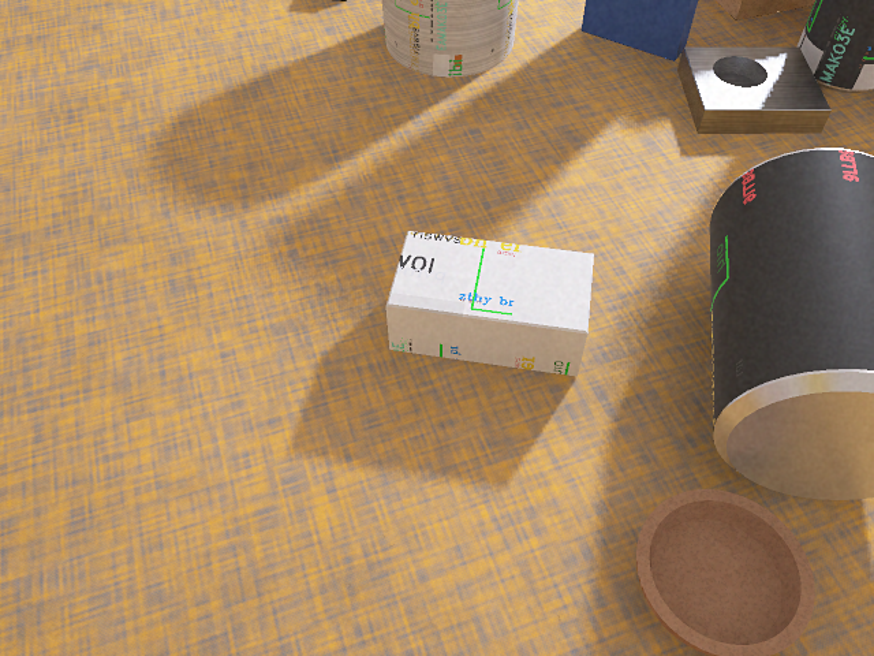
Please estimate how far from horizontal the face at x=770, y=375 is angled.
47 degrees
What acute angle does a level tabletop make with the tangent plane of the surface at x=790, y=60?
0 degrees
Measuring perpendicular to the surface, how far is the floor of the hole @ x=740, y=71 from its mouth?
11 mm
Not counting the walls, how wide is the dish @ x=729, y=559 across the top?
48 mm
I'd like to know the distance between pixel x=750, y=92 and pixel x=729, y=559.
254 mm
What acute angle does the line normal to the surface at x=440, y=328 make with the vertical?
90 degrees
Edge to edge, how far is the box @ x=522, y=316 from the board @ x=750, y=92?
135 mm
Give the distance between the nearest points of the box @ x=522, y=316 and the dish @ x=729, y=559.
63 mm
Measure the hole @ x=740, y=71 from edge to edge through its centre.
29 mm
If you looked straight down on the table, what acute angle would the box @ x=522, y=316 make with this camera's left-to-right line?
10 degrees
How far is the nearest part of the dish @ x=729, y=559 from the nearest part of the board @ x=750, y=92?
213 mm
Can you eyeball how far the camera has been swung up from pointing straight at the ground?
38 degrees
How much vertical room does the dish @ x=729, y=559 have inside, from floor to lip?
9 mm
